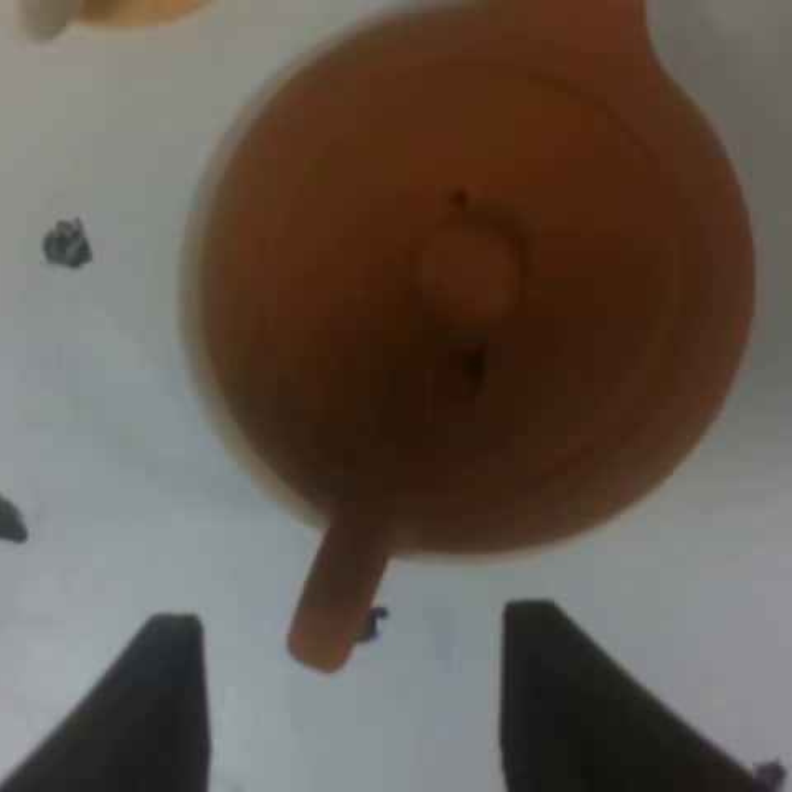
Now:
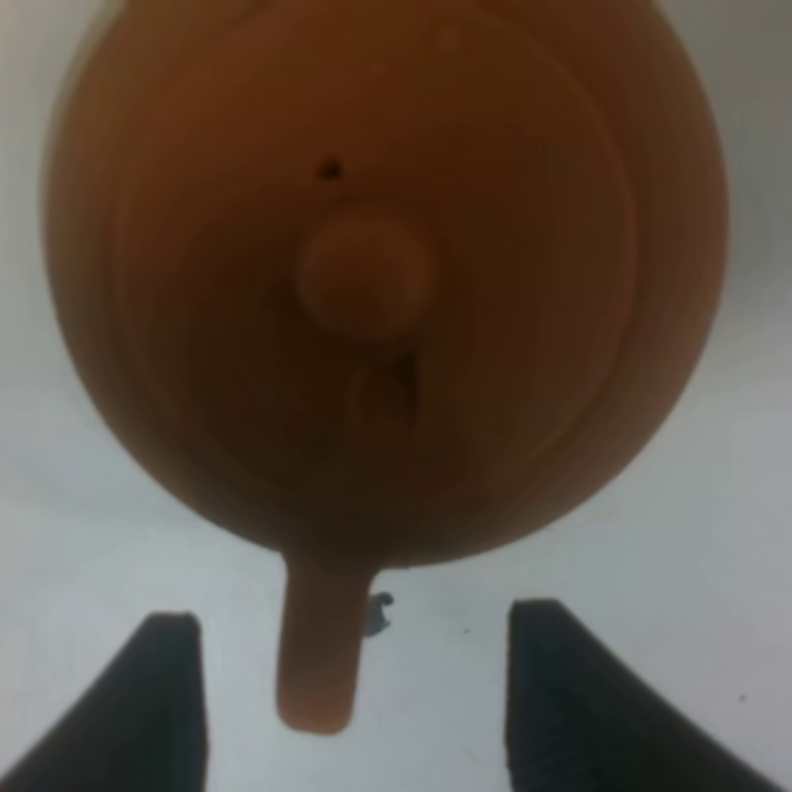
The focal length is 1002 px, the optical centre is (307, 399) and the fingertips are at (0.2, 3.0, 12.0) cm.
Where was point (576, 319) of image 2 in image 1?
[618, 353]
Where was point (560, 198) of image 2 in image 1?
[626, 258]
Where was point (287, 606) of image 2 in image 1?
[321, 546]
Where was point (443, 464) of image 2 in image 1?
[484, 439]
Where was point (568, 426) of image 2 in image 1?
[592, 438]
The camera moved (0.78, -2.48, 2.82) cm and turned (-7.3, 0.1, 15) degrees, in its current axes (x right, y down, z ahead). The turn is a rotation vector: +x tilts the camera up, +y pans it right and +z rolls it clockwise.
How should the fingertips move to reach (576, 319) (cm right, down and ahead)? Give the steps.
Same point in image 1: (618, 353)
Lens distortion: small
With the camera's turn undone = (618, 353) rotated by (7.3, -0.1, -15) degrees = (582, 144)
Shift in y = 144 − 319 = -175 px
Pixels from centre = 144 − 399 = -255 px
Depth = (focal length × move down − pixels from centre × move ahead) ÷ shift = (1002 × (-2.48) − (-255) × 2.82) ÷ (-175) = (-2484.96 − (-719.1)) ÷ (-175) = -1765.86 ÷ (-175) = 10.1 cm
Right of the camera = (x − centre x) × depth ÷ focal length = (576 − 307) × 10.1 ÷ 1002 = 2.7 cm
Down from the camera = (y − centre y) × depth ÷ focal length = (319 − 399) × 10.1 ÷ 1002 = -0.8 cm
From the fingertips = (right, down, depth) − fingertips = (2.7, -0.8, 10.1) − (0.2, 3.0, 12.0) = (2.5, -3.8, -1.9) cm
Between the fingers? no
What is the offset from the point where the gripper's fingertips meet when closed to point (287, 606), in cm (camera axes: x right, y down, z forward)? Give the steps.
Same point in image 1: (321, 546)
Lens distortion: small
With the camera's turn undone = (321, 546) rotated by (7.3, -0.1, -15) degrees = (340, 410)
Shift in y = 410 − 606 = -196 px
Pixels from centre = 410 − 399 = 11 px
Depth = (focal length × move down − pixels from centre × move ahead) ÷ shift = (1002 × (-2.48) − 11 × 2.82) ÷ (-196) = (-2484.96 − 31.02) ÷ (-196) = -2515.98 ÷ (-196) = 12.8 cm
Right of the camera = (x − centre x) × depth ÷ focal length = (287 − 307) × 12.8 ÷ 1002 = -0.3 cm
Down from the camera = (y − centre y) × depth ÷ focal length = (606 − 399) × 12.8 ÷ 1002 = 2.6 cm
From the fingertips = (right, down, depth) − fingertips = (-0.3, 2.6, 12.8) − (0.2, 3.0, 12.0) = (-0.5, -0.4, 0.8) cm
Between the fingers? maybe
